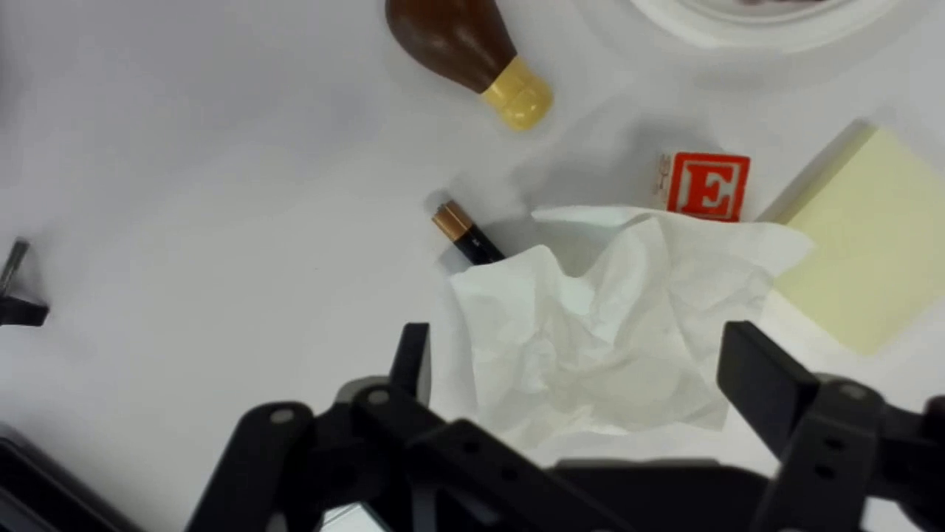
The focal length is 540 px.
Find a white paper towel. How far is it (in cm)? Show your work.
Pixel: (595, 312)
Opposite edges: (470, 335), (762, 306)
Apparent span = √((762 - 470)² + (335 - 306)²) = 293 px
True span ≈ 13.9 cm
Depth = focal length · true span / apparent span = 540 · 13.9 / 293 = 25.6 cm
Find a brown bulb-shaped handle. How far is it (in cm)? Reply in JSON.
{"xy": [451, 32], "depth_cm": 22.2}
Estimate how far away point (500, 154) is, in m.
0.25
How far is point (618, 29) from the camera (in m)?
0.23
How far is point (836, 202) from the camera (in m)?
0.24
